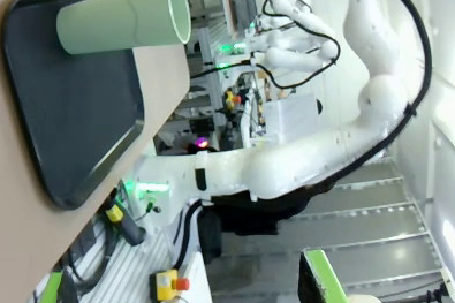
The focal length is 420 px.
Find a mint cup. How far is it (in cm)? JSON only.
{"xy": [148, 14], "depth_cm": 47.5}
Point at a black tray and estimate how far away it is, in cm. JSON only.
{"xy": [78, 103], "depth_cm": 56.3}
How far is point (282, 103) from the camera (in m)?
2.621
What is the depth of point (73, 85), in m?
0.551
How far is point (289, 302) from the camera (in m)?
3.429
